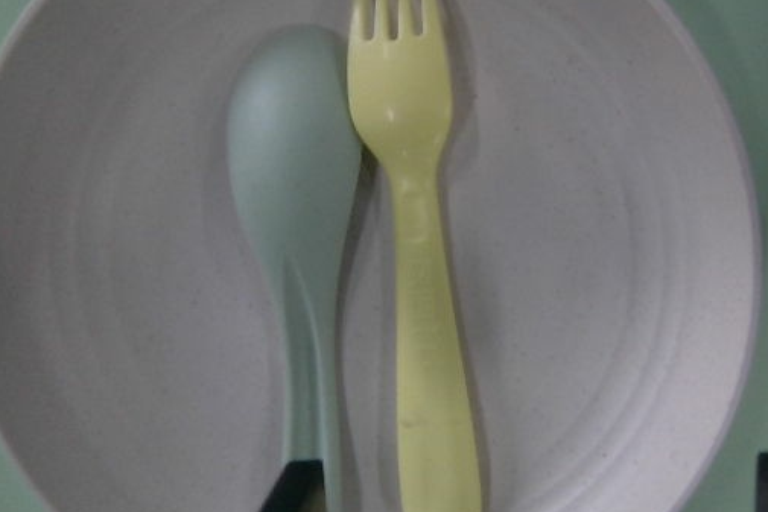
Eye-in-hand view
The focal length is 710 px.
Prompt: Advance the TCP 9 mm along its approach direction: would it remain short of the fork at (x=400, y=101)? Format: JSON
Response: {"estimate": true}

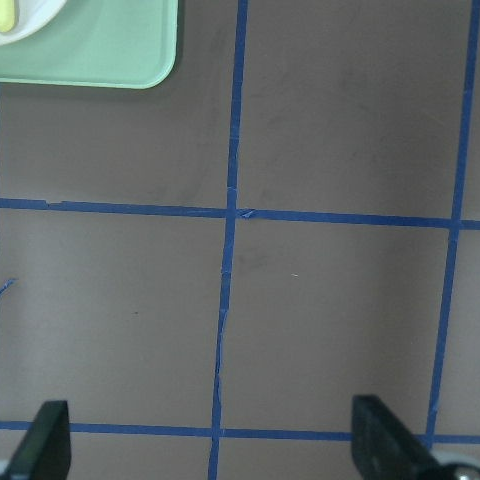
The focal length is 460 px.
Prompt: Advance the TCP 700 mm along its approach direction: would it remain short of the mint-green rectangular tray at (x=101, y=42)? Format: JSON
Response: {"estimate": false}

